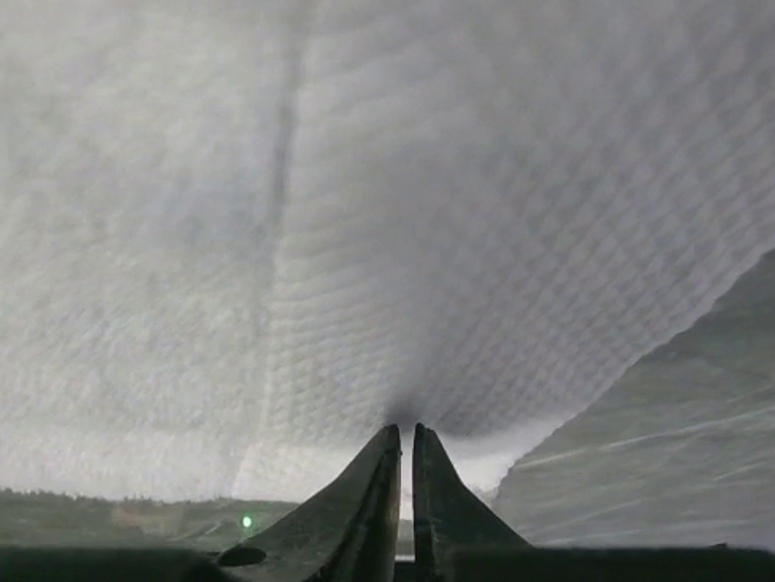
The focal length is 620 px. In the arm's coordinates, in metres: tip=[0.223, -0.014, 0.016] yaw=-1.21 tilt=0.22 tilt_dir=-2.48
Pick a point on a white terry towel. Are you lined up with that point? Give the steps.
White terry towel: pixel (233, 230)
Where the gripper would land: (404, 416)
Offset right in the picture ≈ -0.021 m
Offset up in the picture ≈ 0.072 m
Picture right, in the arm's axes = (cos(yaw), sin(yaw)) = (cos(-1.21), sin(-1.21)) = (0.353, -0.936)
Picture up, in the arm's axes = (-sin(yaw), cos(yaw)) = (0.936, 0.353)
Move = offset right × picture right + offset up × picture up = -0.021 × (0.353, -0.936) + 0.072 × (0.936, 0.353) = (0.060, 0.045) m
New position = tip + move = (0.223, -0.014) + (0.060, 0.045) = (0.283, 0.031) m
Length of the move = √(0.060² + 0.045²) = 0.075 m
Lined up (within 0.02 m)? 0.075 ≥ 0.02, so no
